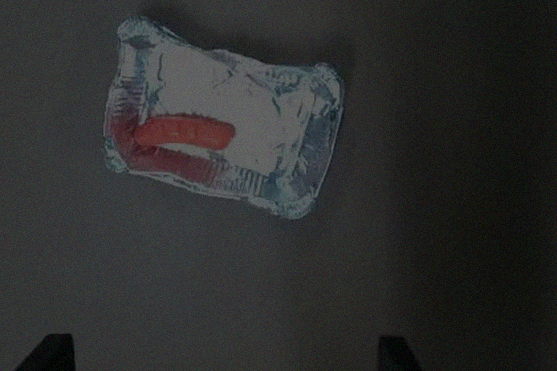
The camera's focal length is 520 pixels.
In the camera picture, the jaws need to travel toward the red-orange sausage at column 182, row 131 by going up.
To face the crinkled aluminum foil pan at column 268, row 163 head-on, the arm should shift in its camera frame up.
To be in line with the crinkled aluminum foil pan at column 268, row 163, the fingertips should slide 1.4 cm to the right.
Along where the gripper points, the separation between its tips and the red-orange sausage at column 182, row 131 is 38.3 cm.
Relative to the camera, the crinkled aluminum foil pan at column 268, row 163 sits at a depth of 53.7 cm.
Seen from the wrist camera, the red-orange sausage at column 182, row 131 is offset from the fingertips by 7.5 cm to the left.
